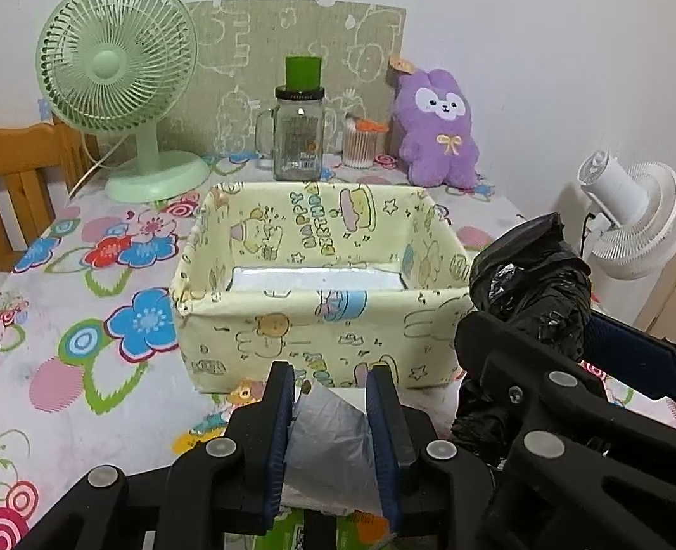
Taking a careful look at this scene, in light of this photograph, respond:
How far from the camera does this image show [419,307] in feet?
0.751

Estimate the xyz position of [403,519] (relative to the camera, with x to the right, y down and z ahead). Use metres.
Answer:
(0.013, 0.048, 0.065)

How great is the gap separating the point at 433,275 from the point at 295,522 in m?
0.208

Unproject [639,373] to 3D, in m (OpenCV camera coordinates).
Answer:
(0.105, 0.034, 0.102)

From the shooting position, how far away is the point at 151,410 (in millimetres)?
251

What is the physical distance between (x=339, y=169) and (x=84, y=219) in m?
0.408

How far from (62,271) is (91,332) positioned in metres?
0.124

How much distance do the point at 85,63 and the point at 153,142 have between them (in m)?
0.192

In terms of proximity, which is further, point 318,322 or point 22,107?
point 22,107

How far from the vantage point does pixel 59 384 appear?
25.2cm

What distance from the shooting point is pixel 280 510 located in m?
0.185

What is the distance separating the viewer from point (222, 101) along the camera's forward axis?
24.19 inches

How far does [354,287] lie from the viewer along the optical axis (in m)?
0.366

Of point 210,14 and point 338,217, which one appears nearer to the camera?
point 338,217

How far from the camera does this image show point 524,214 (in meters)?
0.848

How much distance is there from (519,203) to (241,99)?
64.2 cm

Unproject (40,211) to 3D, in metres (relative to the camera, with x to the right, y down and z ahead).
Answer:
(-0.611, -0.131, 0.625)

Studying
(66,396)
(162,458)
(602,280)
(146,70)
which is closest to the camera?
(162,458)

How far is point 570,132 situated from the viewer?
0.731 m

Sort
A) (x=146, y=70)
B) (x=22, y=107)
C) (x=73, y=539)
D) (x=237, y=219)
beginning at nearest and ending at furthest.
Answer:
(x=73, y=539) < (x=237, y=219) < (x=146, y=70) < (x=22, y=107)

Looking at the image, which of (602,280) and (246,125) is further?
(602,280)

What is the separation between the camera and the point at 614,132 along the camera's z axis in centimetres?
73.7

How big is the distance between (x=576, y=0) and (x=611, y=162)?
0.352 meters
